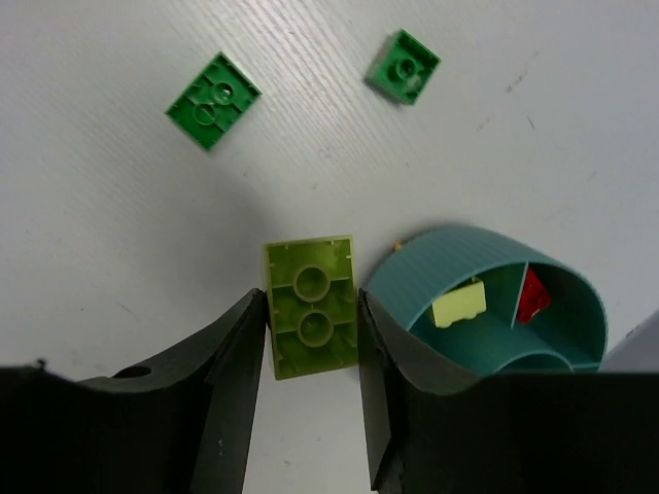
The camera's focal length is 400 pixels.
> Guess how far the surface at (x=361, y=135) is from the lens. Tell me briefly.
The estimated depth of the surface at (x=361, y=135) from the camera is 274 millimetres.
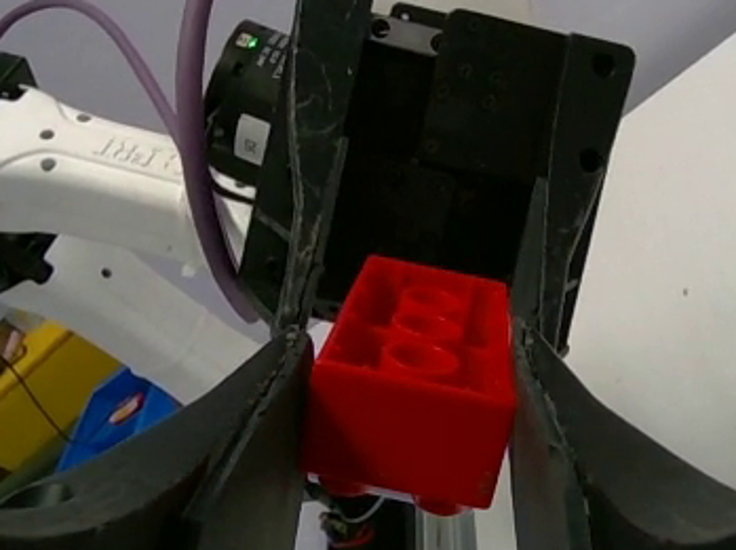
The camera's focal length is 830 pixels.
> Guess how far the surface at (x=125, y=433) is from the lens. Tell me briefly.
The estimated depth of the surface at (x=125, y=433) from the camera is 1091 millimetres.
